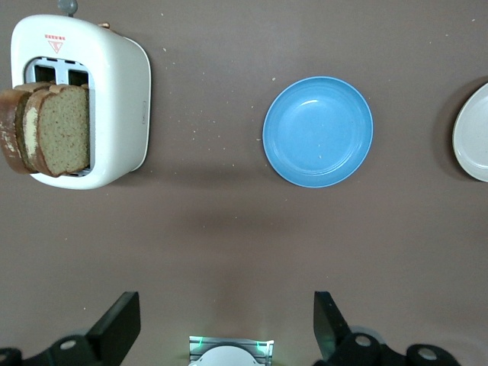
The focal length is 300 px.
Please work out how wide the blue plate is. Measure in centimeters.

approximately 19.7 centimeters

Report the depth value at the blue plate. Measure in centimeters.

approximately 54.7 centimeters

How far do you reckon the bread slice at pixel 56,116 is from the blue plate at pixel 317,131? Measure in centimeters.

approximately 40.9 centimeters

